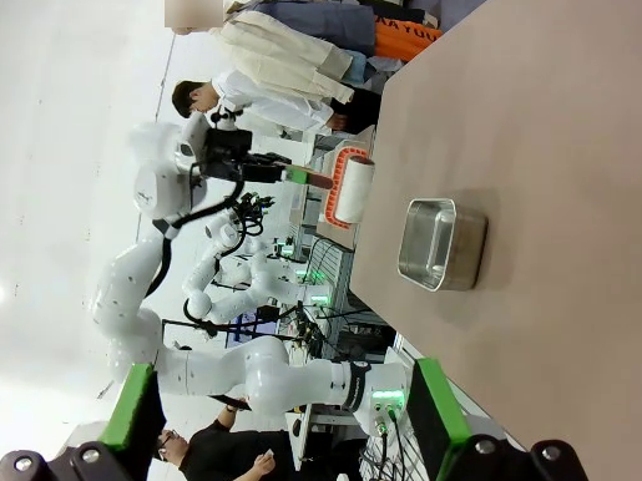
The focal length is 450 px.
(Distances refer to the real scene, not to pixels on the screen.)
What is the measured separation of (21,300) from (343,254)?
3865 millimetres

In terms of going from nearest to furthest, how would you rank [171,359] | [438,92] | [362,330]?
[438,92]
[171,359]
[362,330]

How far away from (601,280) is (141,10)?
16.185ft

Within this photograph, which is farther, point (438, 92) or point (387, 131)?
point (387, 131)

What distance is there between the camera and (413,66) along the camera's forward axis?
0.99m

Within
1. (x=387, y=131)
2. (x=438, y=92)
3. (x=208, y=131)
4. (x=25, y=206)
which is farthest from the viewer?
(x=25, y=206)

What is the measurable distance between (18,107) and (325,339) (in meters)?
4.05

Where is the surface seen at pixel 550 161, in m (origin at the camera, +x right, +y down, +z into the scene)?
(0.262, -0.091, 0.466)

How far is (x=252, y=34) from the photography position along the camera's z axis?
5.554ft

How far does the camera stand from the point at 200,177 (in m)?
0.79

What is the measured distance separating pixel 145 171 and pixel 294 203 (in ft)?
11.65

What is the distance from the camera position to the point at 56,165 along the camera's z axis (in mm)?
4023

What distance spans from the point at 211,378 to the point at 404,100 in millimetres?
798

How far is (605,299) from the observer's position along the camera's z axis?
1.160 ft

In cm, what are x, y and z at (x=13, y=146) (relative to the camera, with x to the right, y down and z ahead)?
(-318.5, -101.0, 387.4)

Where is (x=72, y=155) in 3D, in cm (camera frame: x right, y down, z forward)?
(-250.1, -88.5, 405.6)

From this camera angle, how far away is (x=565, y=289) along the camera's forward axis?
1.353ft

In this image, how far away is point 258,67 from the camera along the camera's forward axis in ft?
5.74

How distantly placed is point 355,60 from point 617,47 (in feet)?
5.17

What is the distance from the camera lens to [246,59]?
173.6cm

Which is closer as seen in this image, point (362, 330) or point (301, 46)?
point (301, 46)

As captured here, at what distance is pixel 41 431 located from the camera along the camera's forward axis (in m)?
3.16

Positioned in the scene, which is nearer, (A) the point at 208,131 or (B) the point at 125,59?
(A) the point at 208,131
